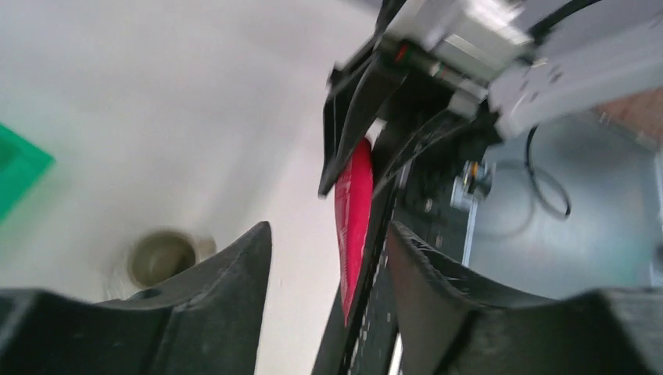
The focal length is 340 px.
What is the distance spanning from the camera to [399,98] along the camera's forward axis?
232mm

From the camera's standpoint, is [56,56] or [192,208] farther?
[56,56]

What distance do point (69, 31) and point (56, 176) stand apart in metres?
0.221

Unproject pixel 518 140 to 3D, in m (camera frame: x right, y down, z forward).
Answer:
(0.334, -0.088, 0.602)

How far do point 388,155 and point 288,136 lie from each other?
0.854ft

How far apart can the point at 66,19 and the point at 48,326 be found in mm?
604

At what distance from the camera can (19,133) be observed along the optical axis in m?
0.395

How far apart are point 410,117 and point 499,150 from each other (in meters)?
0.410

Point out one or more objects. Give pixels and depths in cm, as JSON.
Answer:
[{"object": "green plastic bin", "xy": [16, 167], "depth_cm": 34.1}]

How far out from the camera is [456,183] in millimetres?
519

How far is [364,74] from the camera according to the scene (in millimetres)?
200

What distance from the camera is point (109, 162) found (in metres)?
0.409

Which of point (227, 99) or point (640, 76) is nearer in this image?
point (640, 76)

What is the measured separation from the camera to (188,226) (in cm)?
40.5

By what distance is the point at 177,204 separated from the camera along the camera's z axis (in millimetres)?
411

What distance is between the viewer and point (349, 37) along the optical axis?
0.591 meters

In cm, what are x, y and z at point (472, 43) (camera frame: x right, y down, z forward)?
(6.2, -6.5, 14.9)

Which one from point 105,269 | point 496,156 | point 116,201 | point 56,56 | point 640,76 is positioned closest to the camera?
point 640,76
